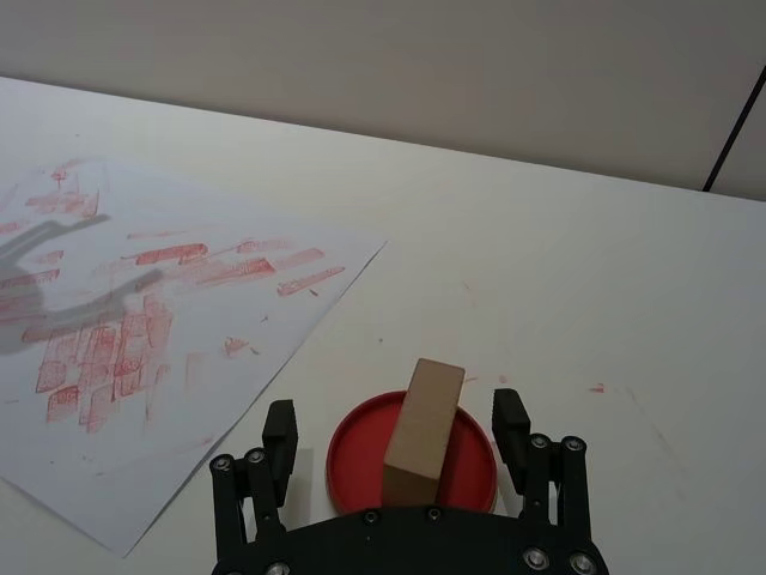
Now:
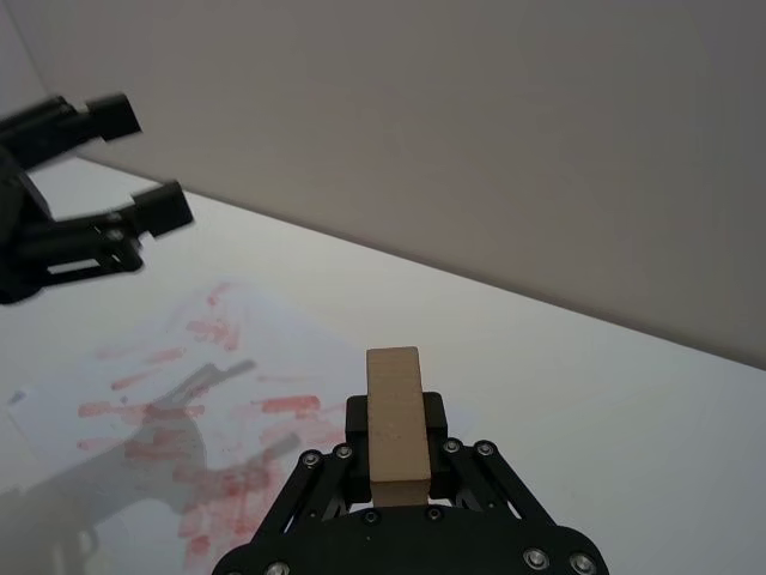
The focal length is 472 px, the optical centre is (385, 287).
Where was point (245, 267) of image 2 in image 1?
[101, 144]
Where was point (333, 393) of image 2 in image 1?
[222, 238]
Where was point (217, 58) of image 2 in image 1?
out of view
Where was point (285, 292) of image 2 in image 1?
[153, 161]
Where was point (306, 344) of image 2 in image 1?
[185, 201]
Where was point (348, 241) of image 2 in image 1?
[225, 116]
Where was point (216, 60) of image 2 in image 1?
out of view
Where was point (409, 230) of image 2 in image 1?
[291, 90]
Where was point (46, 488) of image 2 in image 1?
out of view
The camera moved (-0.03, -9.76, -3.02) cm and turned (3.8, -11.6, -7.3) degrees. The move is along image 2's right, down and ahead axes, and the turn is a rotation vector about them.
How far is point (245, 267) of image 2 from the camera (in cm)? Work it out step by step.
In image 1: (101, 144)
Lens distortion: small
Without the rotation = (101, 144) rotated by (-3.8, 11.6, 7.3) degrees = (238, 163)
Shift in y = 163 - 267 = -104 px
Pixels from centre = 163 - 287 = -124 px
Depth = (focal length × move down - pixels from centre × move ahead) / shift = (472 × (-9.76) - (-124) × (-3.02)) / (-104) = (-4606.72 - 374.48) / (-104) = -4981.2 / (-104) = 47.9 cm
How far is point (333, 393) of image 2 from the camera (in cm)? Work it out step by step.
In image 1: (222, 238)
Lens distortion: small
Without the rotation = (222, 238) rotated by (-3.8, 11.6, 7.3) degrees = (329, 258)
Shift in y = 258 - 393 = -135 px
Pixels from centre = 258 - 287 = -29 px
Depth = (focal length × move down - pixels from centre × move ahead) / shift = (472 × (-9.76) - (-29) × (-3.02)) / (-135) = (-4606.72 - 87.58) / (-135) = -4694.3 / (-135) = 34.8 cm
